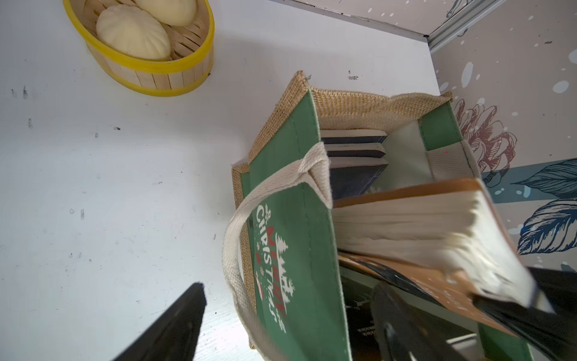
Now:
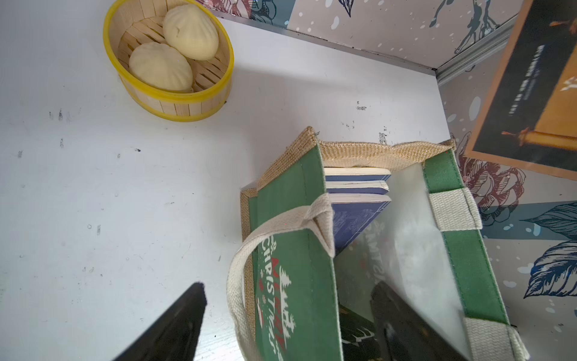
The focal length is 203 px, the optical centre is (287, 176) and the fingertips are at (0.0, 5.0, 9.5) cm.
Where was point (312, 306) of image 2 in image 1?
[311, 265]
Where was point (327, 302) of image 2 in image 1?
[326, 257]
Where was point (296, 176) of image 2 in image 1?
[288, 133]
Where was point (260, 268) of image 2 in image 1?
[256, 241]
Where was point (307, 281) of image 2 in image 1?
[305, 241]
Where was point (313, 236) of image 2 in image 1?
[309, 191]
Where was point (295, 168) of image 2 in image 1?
[286, 126]
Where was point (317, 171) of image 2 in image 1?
[310, 121]
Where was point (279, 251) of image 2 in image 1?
[274, 219]
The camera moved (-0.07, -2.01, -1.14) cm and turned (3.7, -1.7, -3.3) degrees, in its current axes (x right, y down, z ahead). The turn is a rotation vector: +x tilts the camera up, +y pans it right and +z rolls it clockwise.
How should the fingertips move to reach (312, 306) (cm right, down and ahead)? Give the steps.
Same point in image 1: (311, 265)
Lens distortion: small, but non-square pixels can throw off triangulation
Estimated depth: about 13.6 cm
Right of the camera: about 1.7 cm
Down from the camera: about 8.2 cm
From the fingertips = (right, down, depth) - fingertips = (1.7, 8.2, 13.6) - (0.0, 5.0, 9.5) = (1.7, 3.2, 4.1) cm
Between the fingers? no
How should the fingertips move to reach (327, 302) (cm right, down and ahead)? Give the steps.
Same point in image 1: (326, 257)
Lens distortion: small, but non-square pixels can throw off triangulation
Estimated depth: about 12.2 cm
Right of the camera: about 2.4 cm
Down from the camera: about 7.1 cm
From the fingertips = (right, down, depth) - fingertips = (2.4, 7.1, 12.2) - (0.0, 5.0, 9.5) = (2.4, 2.1, 2.7) cm
Between the fingers? no
